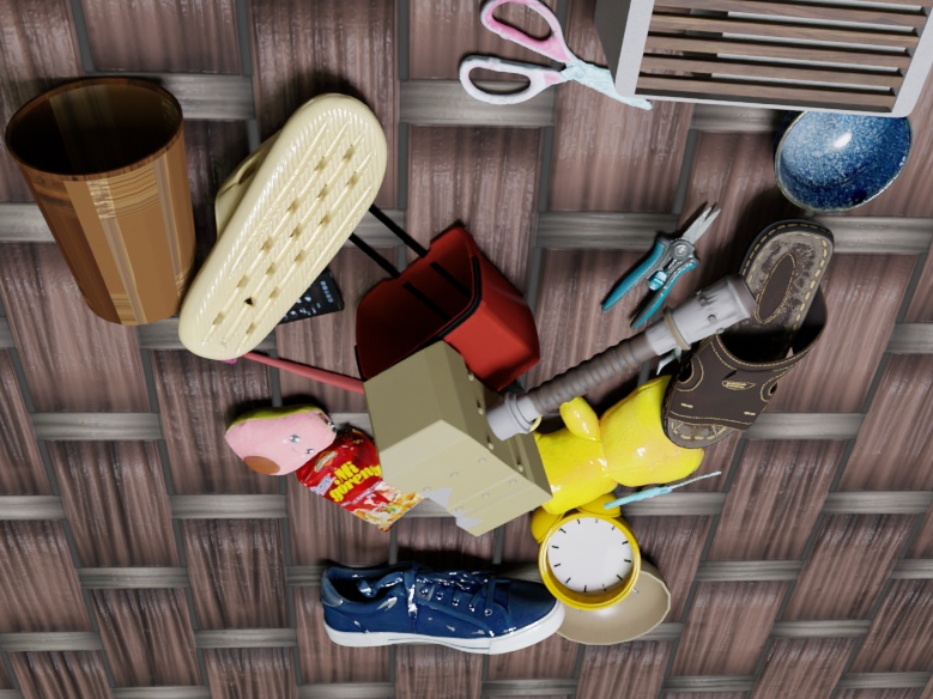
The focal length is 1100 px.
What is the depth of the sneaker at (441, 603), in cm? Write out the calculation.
Opposite edges: (321, 602), (563, 616)
Actual span parallel to the image plane ≈ 28.1 cm
Apparent span = √((563 - 321)² + (616 - 602)²) = 242 px
Depth = focal length · actual span / apparent span = 1100 · 28.1 / 242 = 127.7 cm
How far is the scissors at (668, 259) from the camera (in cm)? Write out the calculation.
Opposite edges: (719, 214), (633, 315)
Actual span parallel to the image plane ≈ 12.6 cm
Apparent span = √((719 - 633)² + (315 - 214)²) = 133 px
Depth = focal length · actual span / apparent span = 1100 · 12.6 / 133 = 104.2 cm
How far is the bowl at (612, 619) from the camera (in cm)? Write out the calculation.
Opposite edges: (565, 639), (664, 581)
Actual span parallel to the image plane ≈ 14.0 cm
Apparent span = √((664 - 565)² + (639 - 581)²) = 115 px
Depth = focal length · actual span / apparent span = 1100 · 14.0 / 115 = 133.9 cm
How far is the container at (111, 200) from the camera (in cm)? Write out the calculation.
Opposite edges: (108, 76), (108, 322)
Actual span parallel to the image plane ≈ 20.2 cm
Apparent span = 322 - 76 = 246 px
Depth = focal length · actual span / apparent span = 1100 · 20.2 / 246 = 90.3 cm
